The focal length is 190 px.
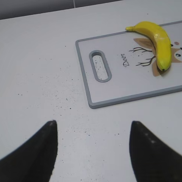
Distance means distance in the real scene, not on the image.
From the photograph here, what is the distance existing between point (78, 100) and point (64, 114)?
39 mm

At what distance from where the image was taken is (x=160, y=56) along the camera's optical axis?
410 millimetres

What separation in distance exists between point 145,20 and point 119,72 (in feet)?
0.72

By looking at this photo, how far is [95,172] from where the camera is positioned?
314 mm

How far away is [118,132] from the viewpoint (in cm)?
35.1

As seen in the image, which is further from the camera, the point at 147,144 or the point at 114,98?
the point at 114,98

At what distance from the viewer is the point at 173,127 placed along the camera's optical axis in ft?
1.14

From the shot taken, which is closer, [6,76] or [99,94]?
[99,94]

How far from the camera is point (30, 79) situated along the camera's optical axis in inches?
17.51

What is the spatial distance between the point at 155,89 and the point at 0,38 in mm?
454

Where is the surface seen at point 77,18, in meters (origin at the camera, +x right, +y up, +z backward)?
(-0.042, 0.229, -0.579)

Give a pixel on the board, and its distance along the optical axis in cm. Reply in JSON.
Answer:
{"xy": [125, 81], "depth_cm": 41.4}

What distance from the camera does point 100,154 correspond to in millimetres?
331

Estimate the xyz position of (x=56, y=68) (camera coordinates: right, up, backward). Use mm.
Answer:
(-86, 55, -458)

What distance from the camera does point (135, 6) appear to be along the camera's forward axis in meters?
0.59

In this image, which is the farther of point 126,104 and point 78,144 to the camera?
point 126,104

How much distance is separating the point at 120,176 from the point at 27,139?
0.598 feet

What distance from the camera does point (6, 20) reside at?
599mm
